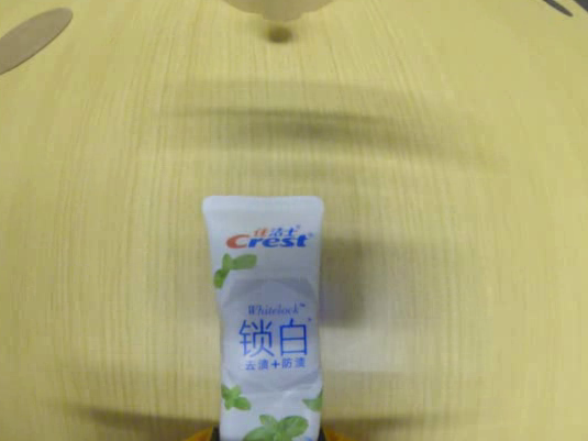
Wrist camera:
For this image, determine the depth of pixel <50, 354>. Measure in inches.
approximately 4.4 inches

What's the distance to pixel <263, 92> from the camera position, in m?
approximately 0.152 meters

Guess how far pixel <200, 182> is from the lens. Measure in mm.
approximately 137 millimeters

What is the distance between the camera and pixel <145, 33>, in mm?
approximately 165 millimeters

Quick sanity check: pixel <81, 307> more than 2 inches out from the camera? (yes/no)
yes

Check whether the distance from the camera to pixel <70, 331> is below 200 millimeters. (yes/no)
yes

